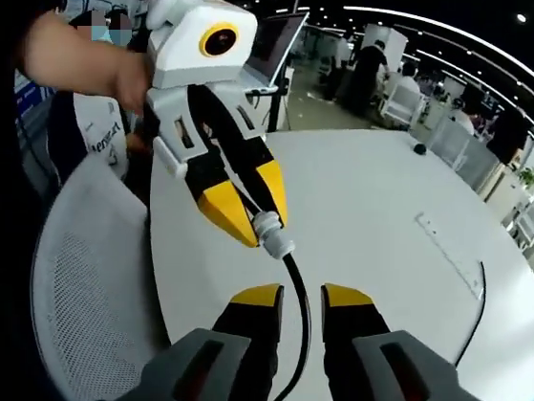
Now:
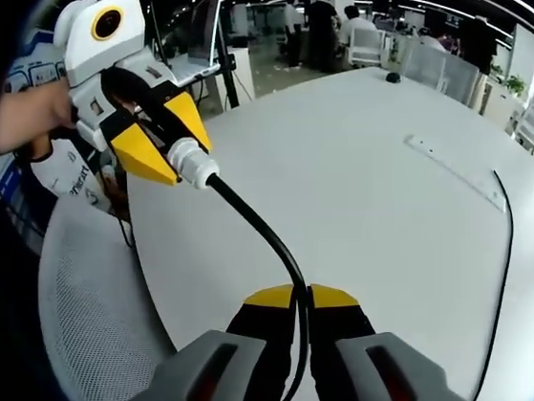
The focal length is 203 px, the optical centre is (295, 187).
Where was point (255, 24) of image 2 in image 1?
[304, 45]
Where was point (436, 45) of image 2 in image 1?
[465, 123]
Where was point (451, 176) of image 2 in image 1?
[443, 259]
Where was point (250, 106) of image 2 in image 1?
[289, 137]
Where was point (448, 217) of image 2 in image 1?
[431, 293]
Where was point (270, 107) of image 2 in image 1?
[308, 145]
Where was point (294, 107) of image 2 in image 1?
[329, 153]
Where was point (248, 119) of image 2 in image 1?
[286, 150]
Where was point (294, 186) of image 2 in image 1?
[316, 232]
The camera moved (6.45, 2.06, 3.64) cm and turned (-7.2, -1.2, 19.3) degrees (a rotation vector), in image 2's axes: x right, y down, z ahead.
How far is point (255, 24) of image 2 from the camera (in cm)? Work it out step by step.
Same point in image 1: (304, 45)
Lens distortion: too large to triangulate
Estimated depth ≈ 392.5 cm
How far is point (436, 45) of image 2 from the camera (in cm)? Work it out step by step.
Same point in image 1: (465, 123)
Lens distortion: too large to triangulate
Estimated depth ≈ 132.0 cm
